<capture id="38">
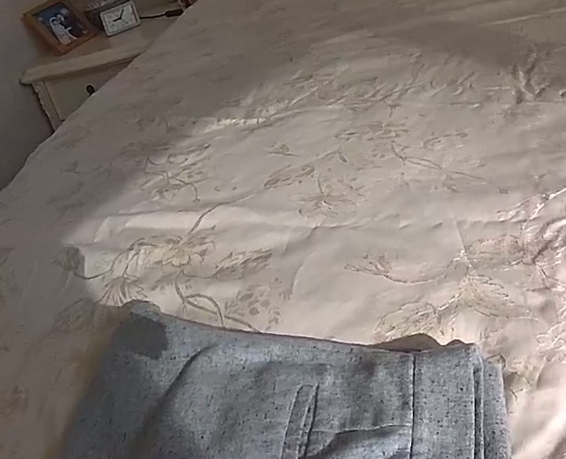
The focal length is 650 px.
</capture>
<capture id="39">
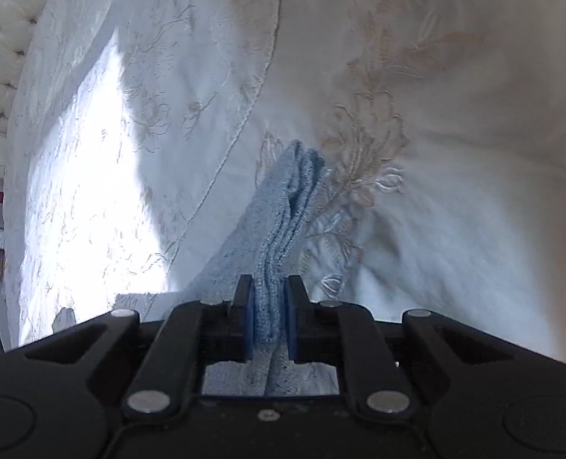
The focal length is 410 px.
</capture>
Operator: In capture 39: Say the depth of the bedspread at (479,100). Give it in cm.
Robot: 14.3 cm
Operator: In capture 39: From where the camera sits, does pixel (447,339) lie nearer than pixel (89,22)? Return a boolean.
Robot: true
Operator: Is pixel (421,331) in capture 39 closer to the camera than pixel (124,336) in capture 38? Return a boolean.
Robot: true
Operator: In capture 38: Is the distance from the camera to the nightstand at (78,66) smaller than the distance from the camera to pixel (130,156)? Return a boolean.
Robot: false
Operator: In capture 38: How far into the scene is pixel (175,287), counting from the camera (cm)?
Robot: 65.0 cm
